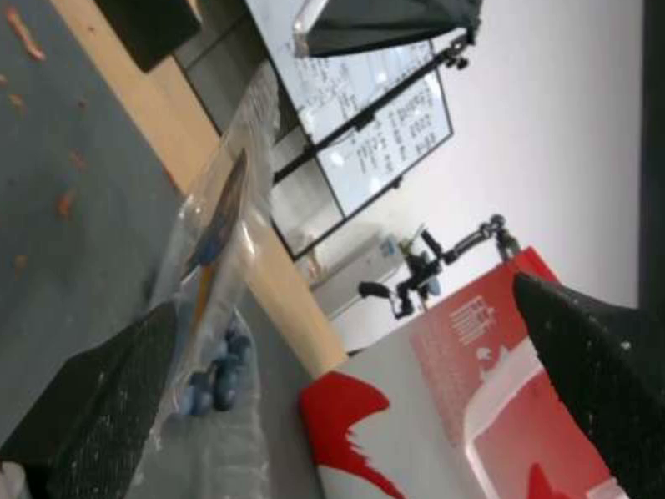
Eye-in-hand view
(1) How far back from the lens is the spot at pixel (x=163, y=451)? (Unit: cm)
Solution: about 22.2 centimetres
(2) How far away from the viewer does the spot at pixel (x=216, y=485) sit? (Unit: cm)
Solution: about 25.6 centimetres
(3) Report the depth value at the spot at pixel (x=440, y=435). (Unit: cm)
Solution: about 38.9 centimetres
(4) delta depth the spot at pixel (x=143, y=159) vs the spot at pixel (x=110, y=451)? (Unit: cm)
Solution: about 27.3 centimetres
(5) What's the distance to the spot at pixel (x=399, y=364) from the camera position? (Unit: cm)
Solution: about 43.7 centimetres
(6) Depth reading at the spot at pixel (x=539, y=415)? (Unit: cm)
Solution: about 36.0 centimetres
